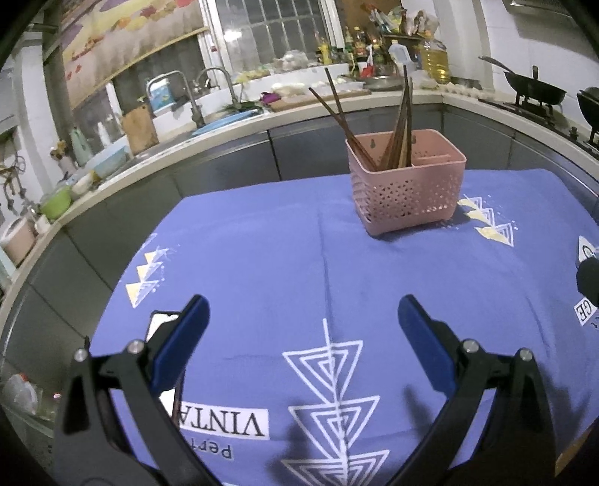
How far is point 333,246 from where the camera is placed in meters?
0.327

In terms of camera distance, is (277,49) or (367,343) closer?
(367,343)

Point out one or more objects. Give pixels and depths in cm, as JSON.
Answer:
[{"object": "pink perforated plastic utensil caddy", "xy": [406, 183], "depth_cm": 27.0}, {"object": "blue printed tablecloth", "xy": [262, 261], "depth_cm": 33.1}]

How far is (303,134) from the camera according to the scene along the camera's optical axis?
748 millimetres

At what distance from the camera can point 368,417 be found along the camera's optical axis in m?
0.161

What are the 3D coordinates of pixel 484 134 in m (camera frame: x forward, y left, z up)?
(0.591, -0.674, 0.385)

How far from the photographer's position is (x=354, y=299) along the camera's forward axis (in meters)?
0.258

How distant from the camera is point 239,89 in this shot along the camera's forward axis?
1.007 m

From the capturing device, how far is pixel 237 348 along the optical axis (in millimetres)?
235

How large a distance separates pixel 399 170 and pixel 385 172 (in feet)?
0.062

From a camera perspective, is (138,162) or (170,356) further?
(138,162)

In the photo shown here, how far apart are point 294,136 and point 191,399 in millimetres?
777

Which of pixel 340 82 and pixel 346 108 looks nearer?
pixel 346 108

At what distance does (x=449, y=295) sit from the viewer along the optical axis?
22.9 cm

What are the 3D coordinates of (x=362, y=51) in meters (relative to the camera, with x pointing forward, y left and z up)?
(0.989, -0.352, 1.092)

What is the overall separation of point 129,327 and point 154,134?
117.8 cm

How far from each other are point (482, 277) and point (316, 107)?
704 mm

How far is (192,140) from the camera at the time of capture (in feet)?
2.322
